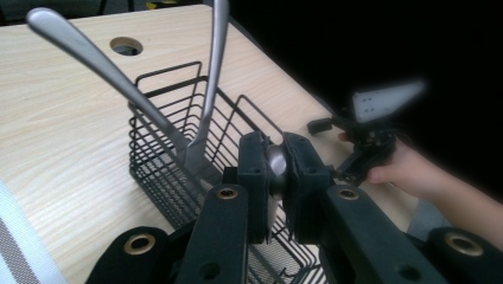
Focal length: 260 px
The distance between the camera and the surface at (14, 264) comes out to 21.7 cm.
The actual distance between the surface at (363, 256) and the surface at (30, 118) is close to 37.2 cm.
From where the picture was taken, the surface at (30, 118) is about 29.4 cm away.
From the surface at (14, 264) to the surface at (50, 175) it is 8.5 cm.
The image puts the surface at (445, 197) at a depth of 35.4 cm.
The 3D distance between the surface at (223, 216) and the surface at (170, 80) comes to 38.4 cm.
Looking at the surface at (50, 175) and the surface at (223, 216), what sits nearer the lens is the surface at (223, 216).
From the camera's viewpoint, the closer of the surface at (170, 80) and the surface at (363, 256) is the surface at (363, 256).
